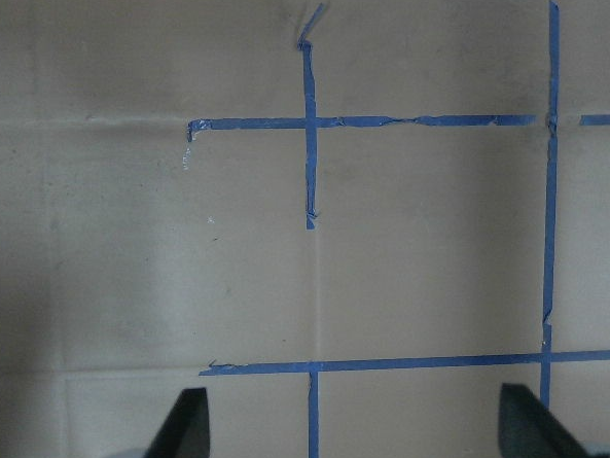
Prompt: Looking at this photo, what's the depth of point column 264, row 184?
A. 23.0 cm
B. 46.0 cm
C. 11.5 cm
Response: B.

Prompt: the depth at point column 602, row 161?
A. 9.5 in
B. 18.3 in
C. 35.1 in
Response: B.

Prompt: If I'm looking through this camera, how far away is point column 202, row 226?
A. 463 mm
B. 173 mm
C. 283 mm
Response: A.

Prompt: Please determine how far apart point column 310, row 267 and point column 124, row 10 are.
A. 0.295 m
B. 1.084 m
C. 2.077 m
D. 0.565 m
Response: A.

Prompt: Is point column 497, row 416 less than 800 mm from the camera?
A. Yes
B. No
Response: A.

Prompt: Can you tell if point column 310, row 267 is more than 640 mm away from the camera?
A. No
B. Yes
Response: A.

